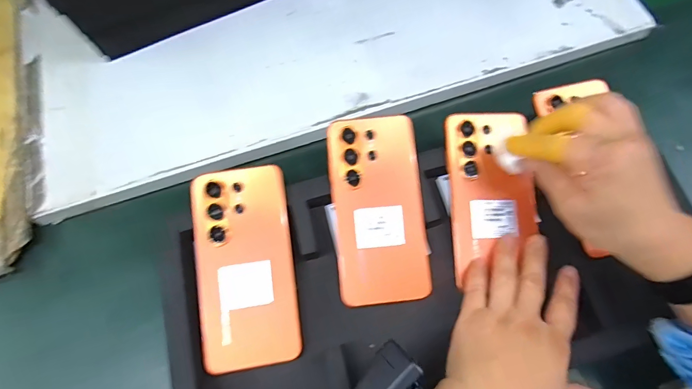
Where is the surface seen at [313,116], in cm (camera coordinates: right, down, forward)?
(-3.2, -8.1, 40.4)

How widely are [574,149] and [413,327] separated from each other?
0.189 m

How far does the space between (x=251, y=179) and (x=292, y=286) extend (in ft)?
0.336

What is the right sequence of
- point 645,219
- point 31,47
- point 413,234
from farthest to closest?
point 31,47, point 413,234, point 645,219

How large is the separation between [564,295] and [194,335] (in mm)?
304

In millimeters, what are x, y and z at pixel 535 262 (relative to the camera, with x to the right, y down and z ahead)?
(161, 58, 306)

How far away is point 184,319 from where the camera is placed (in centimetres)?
31.9

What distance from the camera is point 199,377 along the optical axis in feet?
1.002

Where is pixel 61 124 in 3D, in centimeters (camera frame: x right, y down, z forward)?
(-29.2, -7.2, 42.3)

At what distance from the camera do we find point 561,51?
41.6 centimetres

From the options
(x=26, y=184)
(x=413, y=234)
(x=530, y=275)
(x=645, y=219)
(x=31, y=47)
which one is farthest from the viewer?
(x=31, y=47)

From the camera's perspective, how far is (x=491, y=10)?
440 millimetres

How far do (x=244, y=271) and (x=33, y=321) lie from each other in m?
0.206

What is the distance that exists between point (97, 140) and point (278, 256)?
238 millimetres

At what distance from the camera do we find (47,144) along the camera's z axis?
1.357 ft

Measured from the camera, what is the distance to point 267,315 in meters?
0.323

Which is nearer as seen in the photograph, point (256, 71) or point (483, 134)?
point (483, 134)

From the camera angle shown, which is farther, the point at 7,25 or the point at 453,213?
the point at 7,25

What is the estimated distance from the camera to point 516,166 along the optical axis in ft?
1.004

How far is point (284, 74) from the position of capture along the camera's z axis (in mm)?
438

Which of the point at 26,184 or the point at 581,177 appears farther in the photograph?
the point at 26,184

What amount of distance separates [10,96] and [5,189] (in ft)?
0.370

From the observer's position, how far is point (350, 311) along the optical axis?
325 millimetres
